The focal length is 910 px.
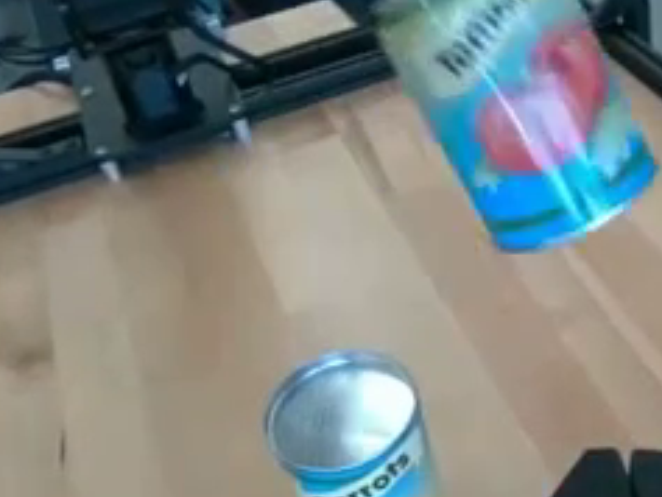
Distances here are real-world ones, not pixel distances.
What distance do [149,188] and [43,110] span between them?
0.19 m

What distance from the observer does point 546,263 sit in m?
0.58

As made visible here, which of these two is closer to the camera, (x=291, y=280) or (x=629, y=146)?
(x=629, y=146)

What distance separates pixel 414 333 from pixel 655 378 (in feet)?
0.50

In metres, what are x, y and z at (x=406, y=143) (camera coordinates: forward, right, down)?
(0.730, 0.062, -0.082)

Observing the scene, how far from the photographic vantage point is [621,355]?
0.50m

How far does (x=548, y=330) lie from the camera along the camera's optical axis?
21.07 inches

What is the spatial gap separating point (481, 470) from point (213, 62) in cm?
48.6

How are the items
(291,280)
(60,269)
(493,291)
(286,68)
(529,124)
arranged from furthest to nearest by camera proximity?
(286,68)
(60,269)
(291,280)
(493,291)
(529,124)

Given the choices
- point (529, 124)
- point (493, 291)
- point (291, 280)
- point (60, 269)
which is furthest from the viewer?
point (60, 269)

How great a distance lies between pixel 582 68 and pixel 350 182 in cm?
40.3

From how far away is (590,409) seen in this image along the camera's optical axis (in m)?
0.48

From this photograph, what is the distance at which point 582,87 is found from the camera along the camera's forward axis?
0.31 m

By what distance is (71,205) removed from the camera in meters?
0.77

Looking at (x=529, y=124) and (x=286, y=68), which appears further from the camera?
(x=286, y=68)

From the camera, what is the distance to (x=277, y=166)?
0.74 meters

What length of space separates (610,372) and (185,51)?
19.08 inches

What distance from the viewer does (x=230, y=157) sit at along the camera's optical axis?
30.35 inches

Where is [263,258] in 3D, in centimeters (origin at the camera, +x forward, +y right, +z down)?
(65.8, -4.3, 0.8)

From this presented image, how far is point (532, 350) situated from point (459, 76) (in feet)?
0.86

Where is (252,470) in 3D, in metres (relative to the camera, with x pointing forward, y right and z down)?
(0.511, -0.041, 0.122)

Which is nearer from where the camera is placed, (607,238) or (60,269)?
(607,238)

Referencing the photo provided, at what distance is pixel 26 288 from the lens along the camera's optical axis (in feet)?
2.27
